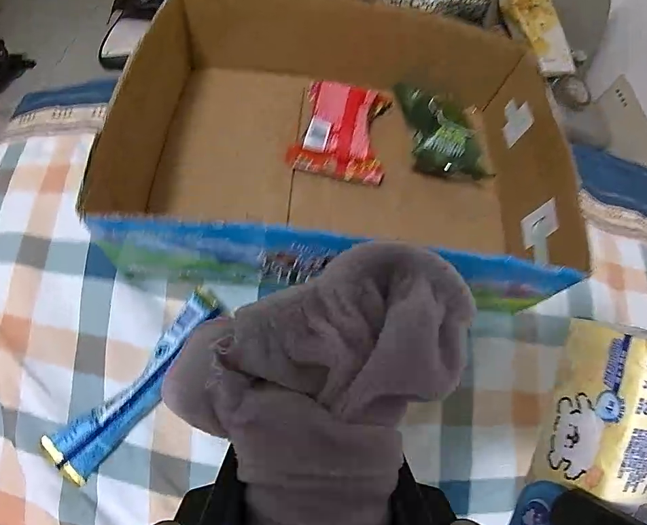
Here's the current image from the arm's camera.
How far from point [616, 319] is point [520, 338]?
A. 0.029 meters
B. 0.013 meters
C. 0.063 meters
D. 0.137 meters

D

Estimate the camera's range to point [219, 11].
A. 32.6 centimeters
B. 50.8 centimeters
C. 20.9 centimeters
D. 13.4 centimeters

A

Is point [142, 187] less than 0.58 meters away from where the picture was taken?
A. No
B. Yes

B

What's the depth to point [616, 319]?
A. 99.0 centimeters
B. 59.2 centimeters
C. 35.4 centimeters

C

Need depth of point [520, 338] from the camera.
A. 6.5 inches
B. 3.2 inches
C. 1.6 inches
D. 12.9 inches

D

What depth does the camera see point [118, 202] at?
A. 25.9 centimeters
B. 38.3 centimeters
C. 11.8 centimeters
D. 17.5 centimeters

A

